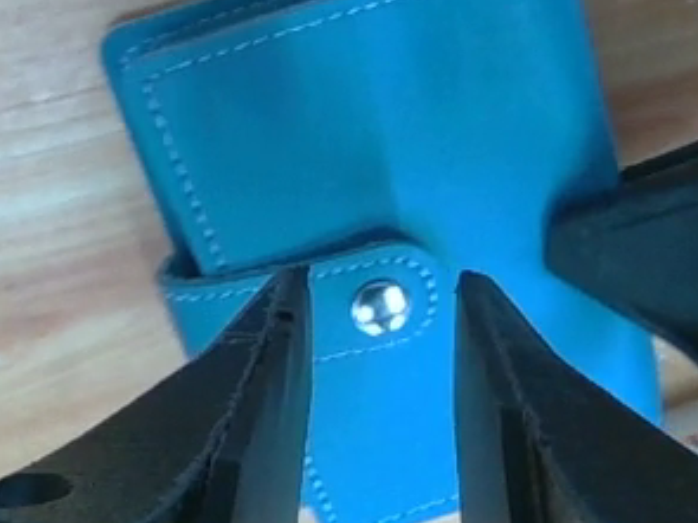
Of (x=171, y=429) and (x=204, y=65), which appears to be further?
(x=204, y=65)

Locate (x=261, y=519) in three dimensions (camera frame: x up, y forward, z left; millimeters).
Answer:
(-22, 91, 7)

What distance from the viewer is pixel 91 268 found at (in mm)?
190

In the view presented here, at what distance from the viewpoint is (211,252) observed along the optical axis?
0.174 m

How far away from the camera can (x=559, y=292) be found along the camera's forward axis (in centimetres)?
18.3

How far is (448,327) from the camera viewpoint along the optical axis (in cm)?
18.2

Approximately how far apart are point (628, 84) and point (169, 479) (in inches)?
5.33

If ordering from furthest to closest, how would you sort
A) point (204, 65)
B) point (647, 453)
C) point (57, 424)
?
1. point (57, 424)
2. point (204, 65)
3. point (647, 453)

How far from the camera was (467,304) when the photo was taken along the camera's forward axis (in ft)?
0.429

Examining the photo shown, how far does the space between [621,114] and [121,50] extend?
9.1 cm

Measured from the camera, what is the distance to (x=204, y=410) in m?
0.095

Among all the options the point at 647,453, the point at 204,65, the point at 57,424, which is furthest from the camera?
the point at 57,424

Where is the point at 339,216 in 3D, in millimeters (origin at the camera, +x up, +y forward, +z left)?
(8, 171, 1)

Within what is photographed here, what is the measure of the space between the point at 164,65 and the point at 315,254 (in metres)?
0.040

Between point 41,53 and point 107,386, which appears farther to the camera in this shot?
point 107,386

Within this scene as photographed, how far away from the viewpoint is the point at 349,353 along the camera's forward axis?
0.181 meters

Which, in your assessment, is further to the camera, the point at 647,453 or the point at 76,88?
the point at 76,88

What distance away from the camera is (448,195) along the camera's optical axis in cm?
17.1

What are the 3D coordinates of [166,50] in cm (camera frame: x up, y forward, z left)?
(3.3, 16.0, 2.9)

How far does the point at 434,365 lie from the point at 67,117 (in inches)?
3.06

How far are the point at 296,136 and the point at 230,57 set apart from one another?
0.054ft

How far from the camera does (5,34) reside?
170 millimetres

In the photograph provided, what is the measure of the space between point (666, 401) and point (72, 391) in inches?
4.77
